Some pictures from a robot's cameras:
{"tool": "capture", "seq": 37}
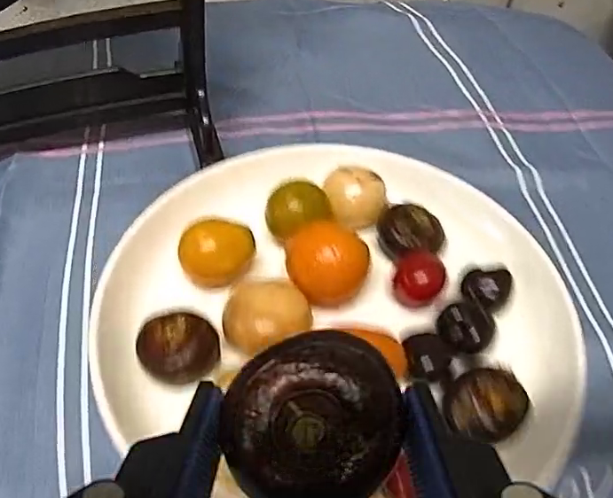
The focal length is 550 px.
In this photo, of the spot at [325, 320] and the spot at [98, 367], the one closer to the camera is the spot at [98, 367].
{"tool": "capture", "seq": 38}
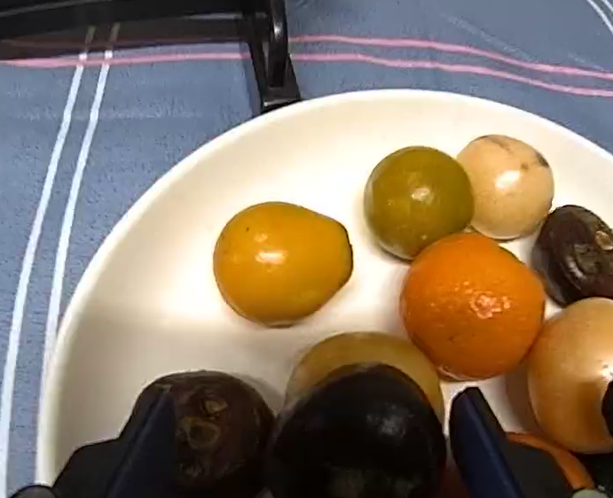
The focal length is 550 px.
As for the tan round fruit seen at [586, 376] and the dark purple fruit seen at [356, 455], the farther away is the tan round fruit.
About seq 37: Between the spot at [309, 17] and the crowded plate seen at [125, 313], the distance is 358 millimetres.
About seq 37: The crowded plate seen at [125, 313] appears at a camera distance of 269 millimetres.
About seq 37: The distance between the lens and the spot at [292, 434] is 108 millimetres.
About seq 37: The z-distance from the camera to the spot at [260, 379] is 113 millimetres.
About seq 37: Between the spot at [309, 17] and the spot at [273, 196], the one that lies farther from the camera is the spot at [309, 17].
